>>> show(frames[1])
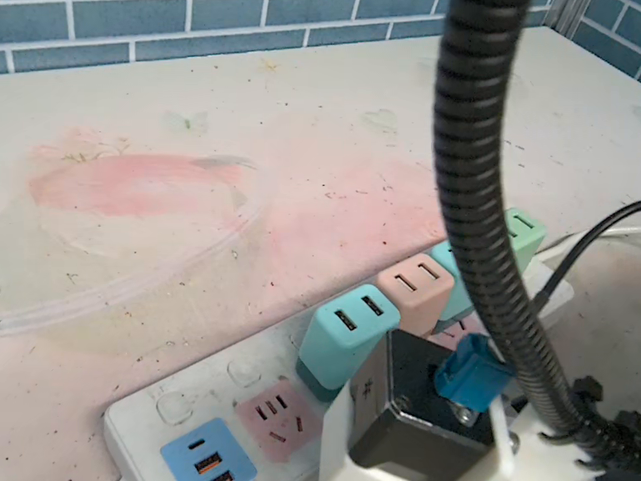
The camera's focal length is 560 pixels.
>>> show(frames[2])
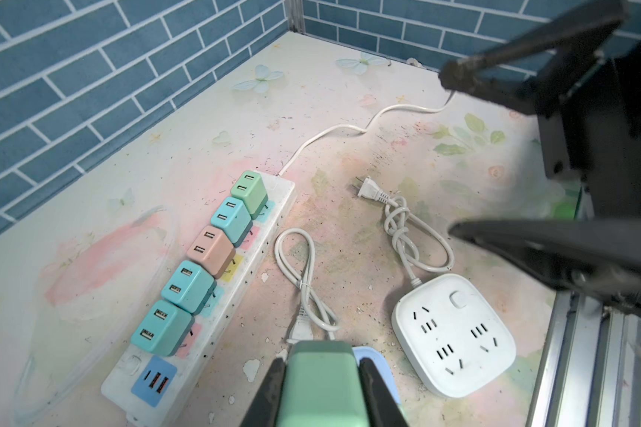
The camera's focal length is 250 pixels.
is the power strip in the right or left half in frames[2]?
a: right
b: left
b
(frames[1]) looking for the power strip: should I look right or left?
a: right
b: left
b
